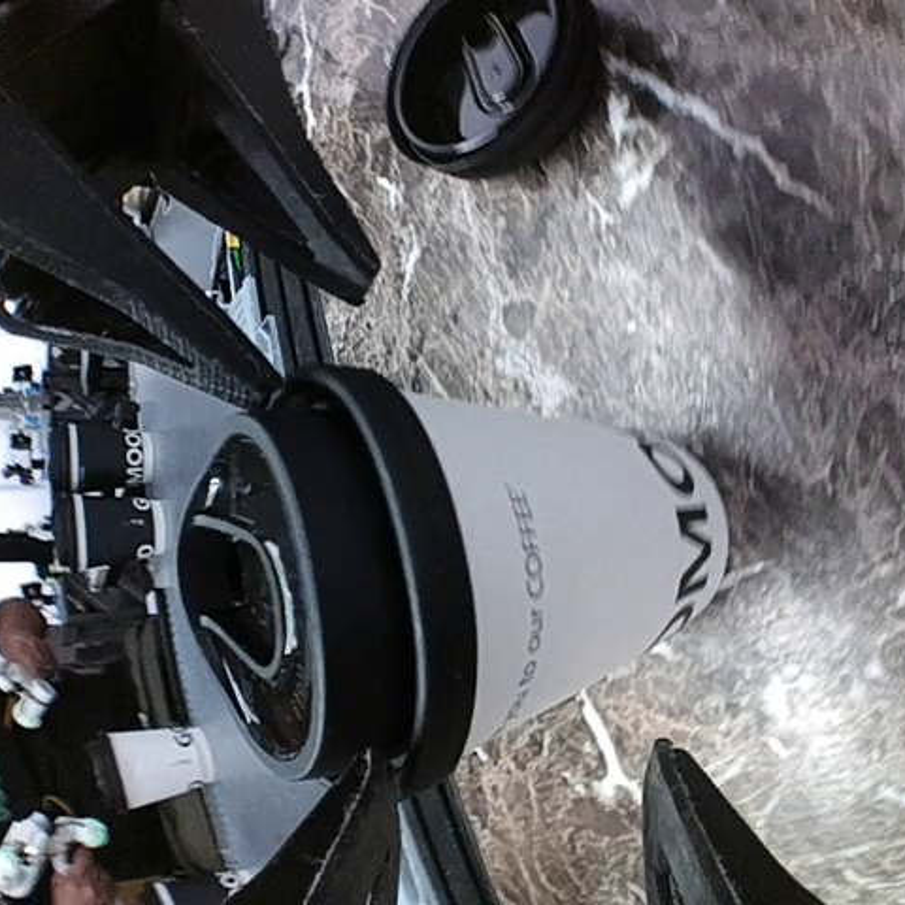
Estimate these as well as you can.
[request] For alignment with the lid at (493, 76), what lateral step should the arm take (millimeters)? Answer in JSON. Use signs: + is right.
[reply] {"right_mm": -11}
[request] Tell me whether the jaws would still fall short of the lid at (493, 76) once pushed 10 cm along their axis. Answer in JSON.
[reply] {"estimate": true}
